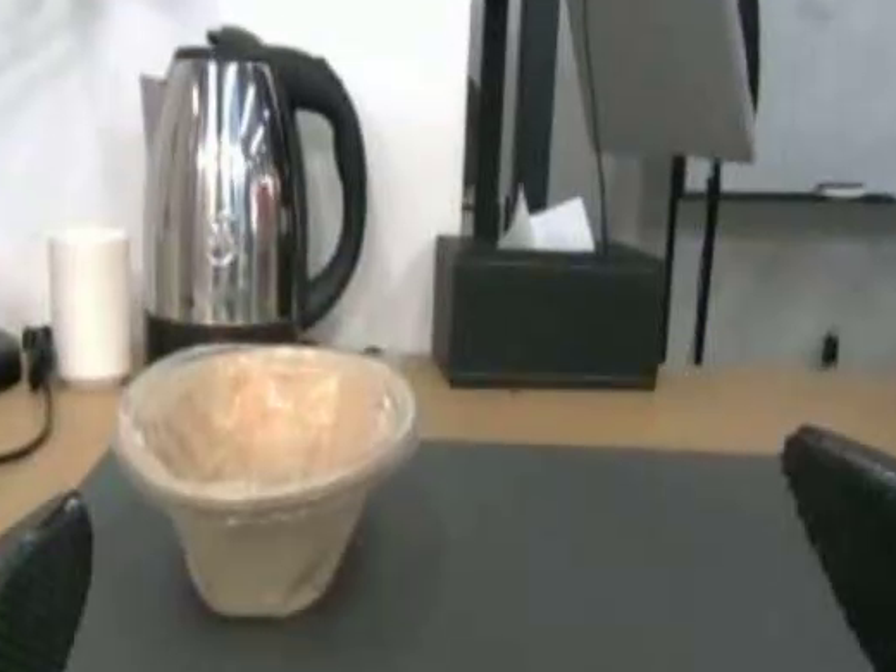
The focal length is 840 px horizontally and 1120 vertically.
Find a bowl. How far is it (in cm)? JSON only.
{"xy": [262, 448], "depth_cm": 48.9}
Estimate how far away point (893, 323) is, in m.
2.773
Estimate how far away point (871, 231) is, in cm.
271.1
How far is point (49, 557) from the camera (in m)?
0.104
